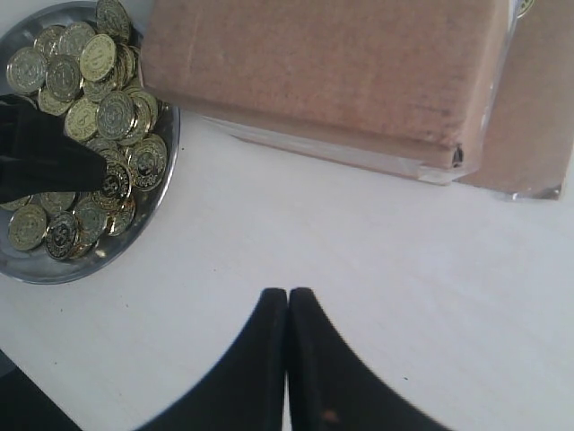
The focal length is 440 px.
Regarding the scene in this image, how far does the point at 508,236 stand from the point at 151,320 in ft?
0.718

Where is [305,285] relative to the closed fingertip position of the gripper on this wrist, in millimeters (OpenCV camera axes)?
(12, 19, 139)

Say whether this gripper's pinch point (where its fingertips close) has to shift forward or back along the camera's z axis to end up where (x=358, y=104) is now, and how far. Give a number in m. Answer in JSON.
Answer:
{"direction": "forward", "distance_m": 0.033}

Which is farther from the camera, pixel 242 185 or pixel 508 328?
pixel 242 185

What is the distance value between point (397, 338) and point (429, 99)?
14.4 cm

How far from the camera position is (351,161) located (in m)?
0.240

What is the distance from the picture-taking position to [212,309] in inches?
10.87

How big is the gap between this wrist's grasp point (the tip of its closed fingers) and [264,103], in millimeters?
82

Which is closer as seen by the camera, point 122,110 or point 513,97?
point 513,97

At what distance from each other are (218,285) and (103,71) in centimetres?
17.2

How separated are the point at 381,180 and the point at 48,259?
235 mm

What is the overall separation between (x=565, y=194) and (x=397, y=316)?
10.4 centimetres

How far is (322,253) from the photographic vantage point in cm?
25.8

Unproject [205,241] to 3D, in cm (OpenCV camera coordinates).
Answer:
(-5.1, 2.7, 28.3)

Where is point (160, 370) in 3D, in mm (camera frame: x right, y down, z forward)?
(-79, 109, 282)

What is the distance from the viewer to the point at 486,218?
0.233m

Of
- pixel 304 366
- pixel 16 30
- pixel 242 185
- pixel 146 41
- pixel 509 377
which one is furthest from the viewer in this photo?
pixel 16 30

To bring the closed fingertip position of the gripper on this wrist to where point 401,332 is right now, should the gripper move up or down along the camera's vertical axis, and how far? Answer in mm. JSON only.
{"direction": "down", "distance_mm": 40}

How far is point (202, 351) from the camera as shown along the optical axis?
10.82 inches

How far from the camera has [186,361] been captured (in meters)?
0.277

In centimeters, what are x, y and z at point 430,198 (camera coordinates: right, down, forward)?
(7.9, 0.0, 24.3)

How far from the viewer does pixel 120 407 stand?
0.288m

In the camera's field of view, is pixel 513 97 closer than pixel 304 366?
No

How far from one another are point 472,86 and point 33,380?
33.2 centimetres

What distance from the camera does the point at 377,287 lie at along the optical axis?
0.809 feet

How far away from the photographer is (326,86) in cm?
15.8

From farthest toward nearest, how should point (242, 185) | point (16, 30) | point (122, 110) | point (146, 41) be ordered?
point (16, 30)
point (122, 110)
point (242, 185)
point (146, 41)
